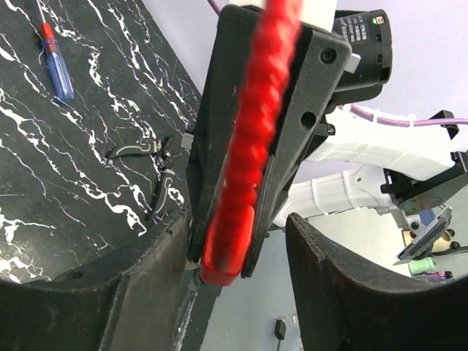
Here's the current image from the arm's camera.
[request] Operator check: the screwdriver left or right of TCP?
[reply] left
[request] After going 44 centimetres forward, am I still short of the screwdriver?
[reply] no
